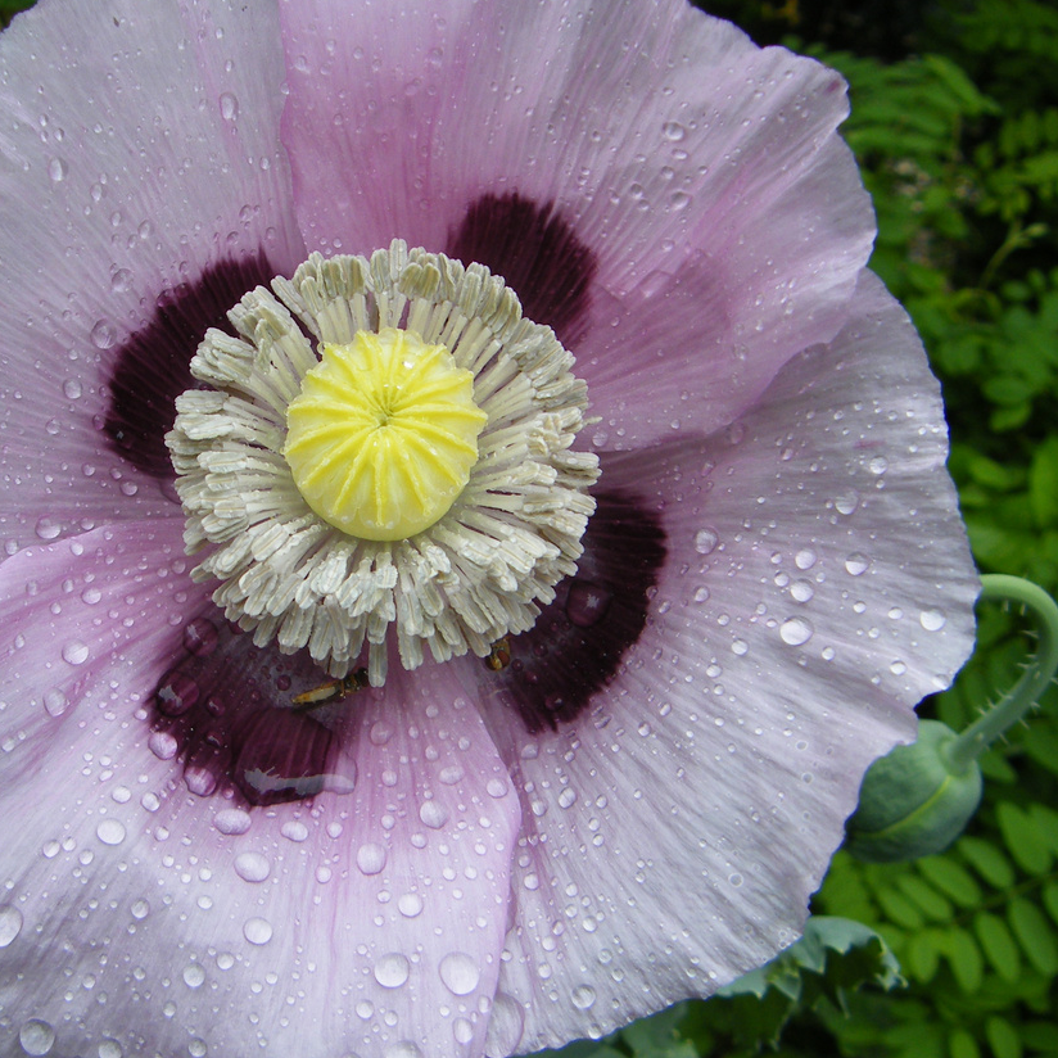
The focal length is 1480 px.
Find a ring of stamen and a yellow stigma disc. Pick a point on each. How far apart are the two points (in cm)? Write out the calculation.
Ring of stamen: at (428, 563), depth ≈ 12.7 cm
Yellow stigma disc: at (383, 434), depth ≈ 12.3 cm
Difference across the image ≈ 1.2 cm
Depth difference = 12.7 − 12.3 = 0.4 cm
Total distance = √(difference across the image² + depth difference²) = √(1.2² + 0.4²) = 1.3 cm
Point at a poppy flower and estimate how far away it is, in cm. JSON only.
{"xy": [381, 565], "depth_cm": 12.8}
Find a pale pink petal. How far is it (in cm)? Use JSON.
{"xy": [744, 687], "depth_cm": 12.0}
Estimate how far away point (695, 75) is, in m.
0.12
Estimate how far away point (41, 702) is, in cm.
11.8
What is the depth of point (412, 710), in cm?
12.9
